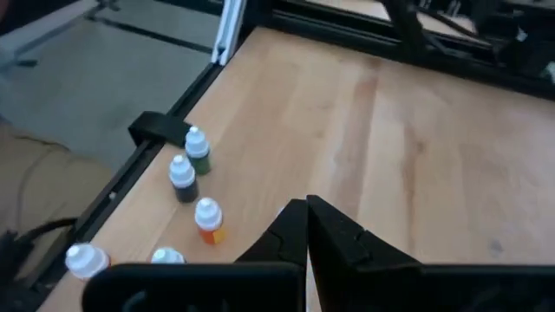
Tell me which of the white cap at 206,211 and the small white-capped bottle at 166,255 sits nearer to the lens. -> Looks like the small white-capped bottle.
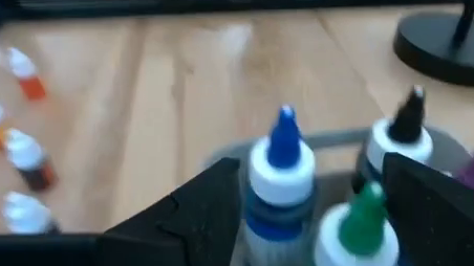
Tell me which of the bottle at 26,156 and the blue-tipped sits nearer to the lens. -> Looks like the blue-tipped.
